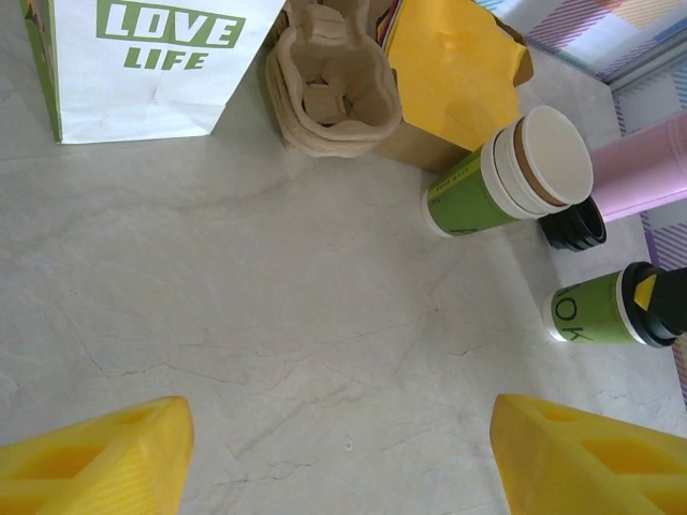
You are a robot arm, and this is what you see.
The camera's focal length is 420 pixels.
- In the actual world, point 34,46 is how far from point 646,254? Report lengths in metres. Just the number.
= 0.830
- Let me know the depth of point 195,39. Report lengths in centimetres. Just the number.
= 23.5
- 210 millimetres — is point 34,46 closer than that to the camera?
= nope
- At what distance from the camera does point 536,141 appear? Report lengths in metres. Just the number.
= 0.336
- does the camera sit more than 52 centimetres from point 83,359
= nope
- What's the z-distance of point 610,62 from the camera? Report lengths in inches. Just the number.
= 29.9
